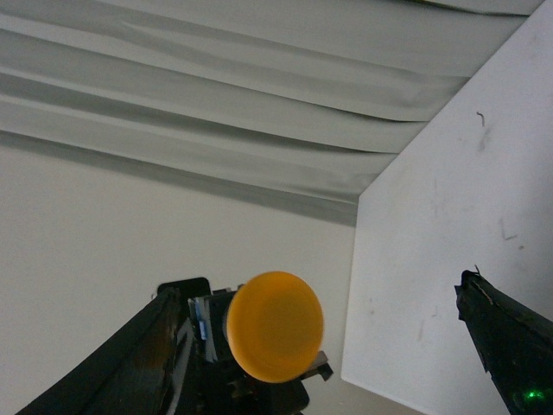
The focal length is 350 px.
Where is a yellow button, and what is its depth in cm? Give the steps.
Pixel: (275, 313)
Endpoints: (274, 271), (274, 382)
Size in pixels = 382 − 271 = 111 px
True size ≈ 3.7 cm
Depth = focal length × true size ÷ size in pixels = 350 × 3.7 ÷ 111 = 11.7 cm
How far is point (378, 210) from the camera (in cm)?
82.5
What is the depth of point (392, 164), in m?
0.79
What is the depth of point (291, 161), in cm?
82.6
